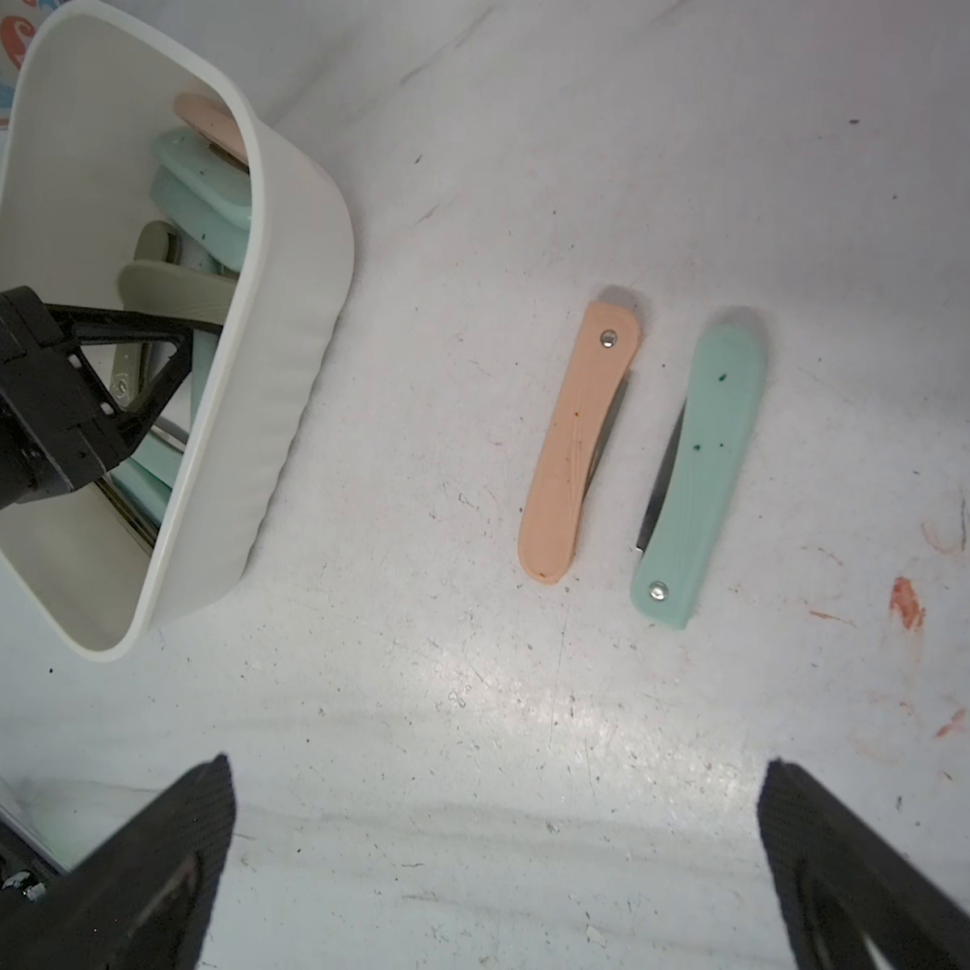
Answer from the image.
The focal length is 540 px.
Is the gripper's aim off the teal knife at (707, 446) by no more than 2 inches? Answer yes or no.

No

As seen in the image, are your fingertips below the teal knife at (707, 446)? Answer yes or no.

Yes.

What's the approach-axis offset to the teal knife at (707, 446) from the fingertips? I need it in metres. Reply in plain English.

The forward distance from the fingertips along the approach axis to the teal knife at (707, 446) is 0.103 metres.

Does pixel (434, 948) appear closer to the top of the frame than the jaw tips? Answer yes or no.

No.

